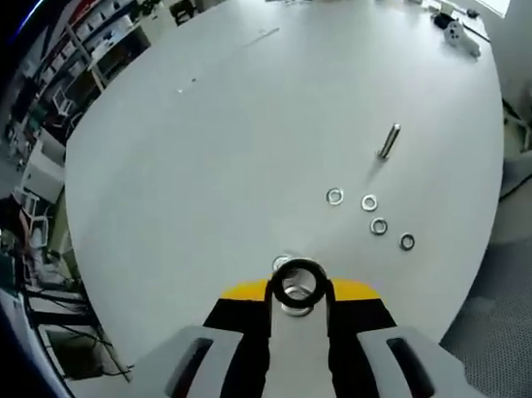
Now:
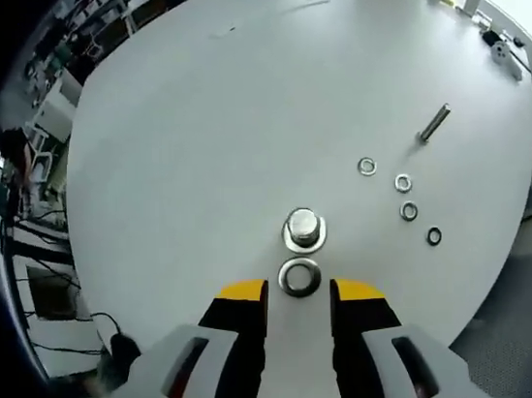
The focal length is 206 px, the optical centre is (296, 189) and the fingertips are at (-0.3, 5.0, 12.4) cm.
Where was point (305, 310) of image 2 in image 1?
[306, 324]
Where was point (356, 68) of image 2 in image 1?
[312, 98]
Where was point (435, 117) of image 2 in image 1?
[389, 135]
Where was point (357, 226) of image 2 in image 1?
[334, 249]
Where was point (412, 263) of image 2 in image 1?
[390, 270]
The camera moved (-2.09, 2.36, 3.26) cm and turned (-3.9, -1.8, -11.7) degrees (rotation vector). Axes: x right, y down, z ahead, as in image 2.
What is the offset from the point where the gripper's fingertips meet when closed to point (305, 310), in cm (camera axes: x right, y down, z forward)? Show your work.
In image 1: (306, 324)
Lens distortion: too large to triangulate
Depth by eye: about 15.6 cm
Right of the camera: about 0.8 cm
Down from the camera: about 10.5 cm
From the fingertips = (right, down, depth) - fingertips = (0.8, 10.5, 15.6) - (-0.3, 5.0, 12.4) = (1.1, 5.5, 3.2) cm
Between the fingers? no
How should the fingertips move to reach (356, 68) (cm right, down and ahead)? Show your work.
In image 1: (312, 98)
Lens distortion: too large to triangulate
Depth by eye: about 24.1 cm
Right of the camera: about 8.4 cm
Down from the camera: about -16.9 cm
From the fingertips = (right, down, depth) - fingertips = (8.4, -16.9, 24.1) - (-0.3, 5.0, 12.4) = (8.7, -21.9, 11.7) cm
Between the fingers? no
